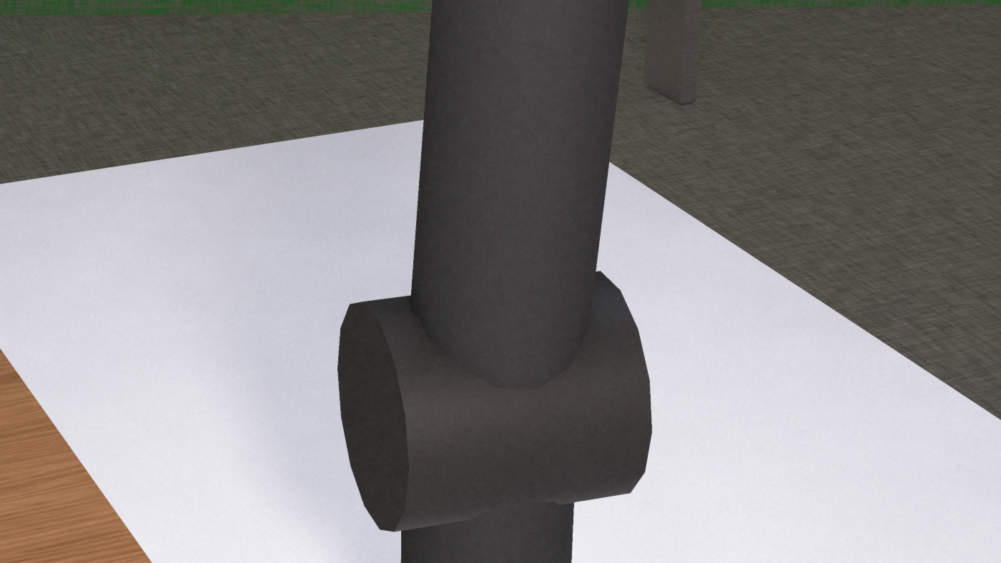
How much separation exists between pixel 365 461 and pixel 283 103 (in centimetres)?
333.2

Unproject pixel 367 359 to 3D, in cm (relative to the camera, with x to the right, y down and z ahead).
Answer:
(-3.7, 2.2, 64.6)

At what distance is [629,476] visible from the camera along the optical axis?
0.652 meters

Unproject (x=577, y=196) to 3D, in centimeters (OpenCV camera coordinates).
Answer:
(2.0, -2.2, 60.3)

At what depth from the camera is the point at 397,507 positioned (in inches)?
25.03

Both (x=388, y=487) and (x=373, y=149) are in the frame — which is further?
(x=373, y=149)

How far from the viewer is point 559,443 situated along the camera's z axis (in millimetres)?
635

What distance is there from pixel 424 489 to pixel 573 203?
0.289ft

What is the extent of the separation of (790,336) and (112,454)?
295 millimetres

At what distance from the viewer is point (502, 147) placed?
58.9cm

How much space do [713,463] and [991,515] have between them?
4.14 inches

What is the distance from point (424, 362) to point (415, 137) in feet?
1.948

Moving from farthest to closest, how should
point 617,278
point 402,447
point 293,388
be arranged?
point 617,278 → point 293,388 → point 402,447

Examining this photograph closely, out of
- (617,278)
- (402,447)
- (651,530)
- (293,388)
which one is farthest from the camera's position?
(617,278)

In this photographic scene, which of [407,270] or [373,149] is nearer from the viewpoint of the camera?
[407,270]

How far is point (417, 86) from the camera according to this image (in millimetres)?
4055

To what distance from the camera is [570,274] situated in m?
0.616

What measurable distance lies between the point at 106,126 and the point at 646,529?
3.093m

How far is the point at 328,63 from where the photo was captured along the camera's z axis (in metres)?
4.159

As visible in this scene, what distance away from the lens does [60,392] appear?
933mm

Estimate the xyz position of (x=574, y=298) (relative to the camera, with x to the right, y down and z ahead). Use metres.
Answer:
(0.020, 0.004, 0.622)

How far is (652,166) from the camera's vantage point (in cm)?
372.8

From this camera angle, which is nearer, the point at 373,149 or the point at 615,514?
the point at 615,514
